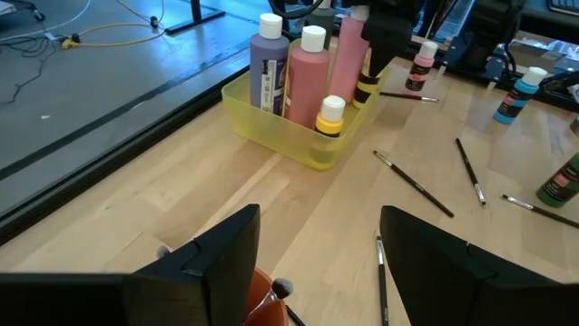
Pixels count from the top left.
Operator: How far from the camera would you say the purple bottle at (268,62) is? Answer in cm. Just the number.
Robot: 36.9
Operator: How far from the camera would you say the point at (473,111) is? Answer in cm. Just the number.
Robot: 56.0
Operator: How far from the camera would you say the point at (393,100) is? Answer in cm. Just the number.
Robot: 56.1
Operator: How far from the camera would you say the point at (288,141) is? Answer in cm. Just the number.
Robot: 39.4
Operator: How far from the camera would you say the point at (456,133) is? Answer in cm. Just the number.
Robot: 50.3
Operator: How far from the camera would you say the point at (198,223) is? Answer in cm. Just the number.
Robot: 33.0
